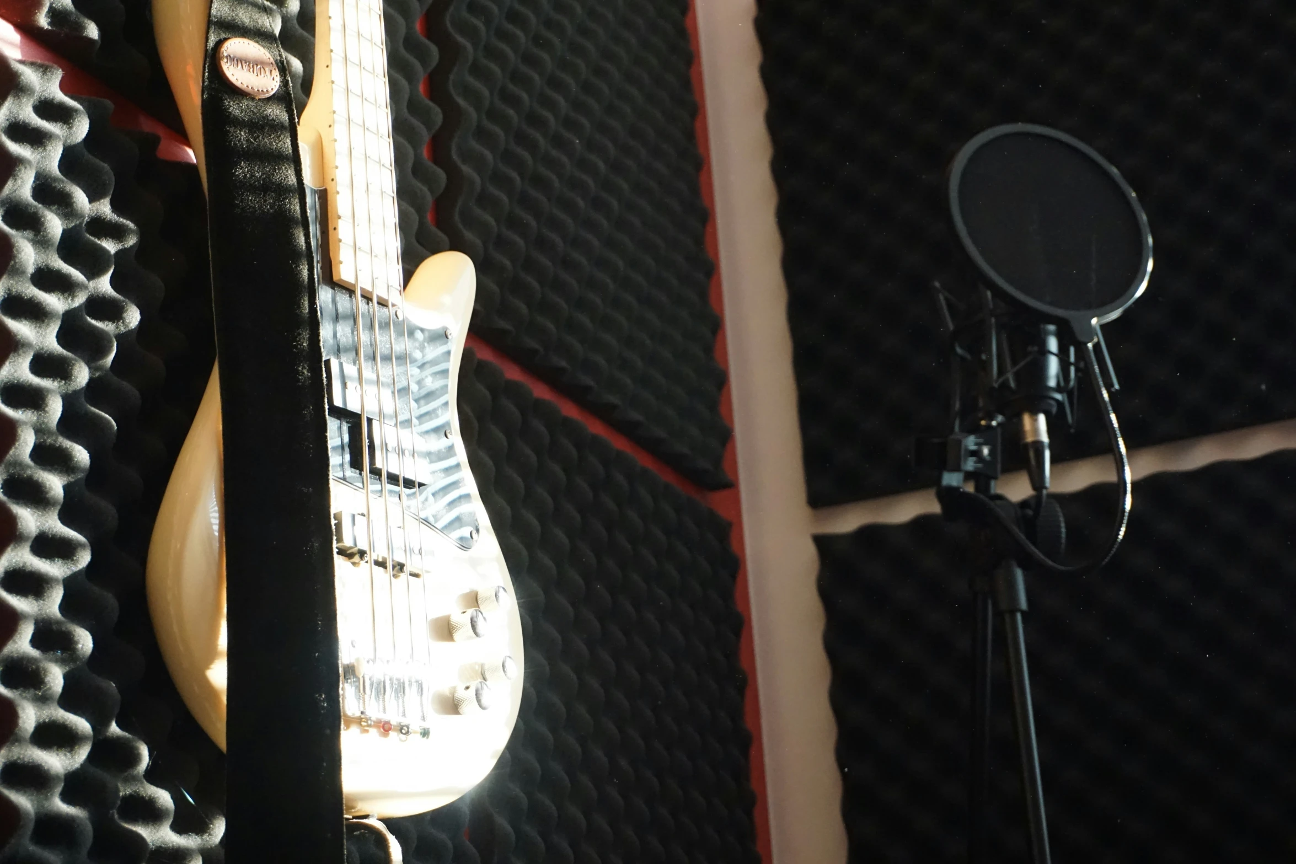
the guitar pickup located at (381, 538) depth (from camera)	158 centimetres.
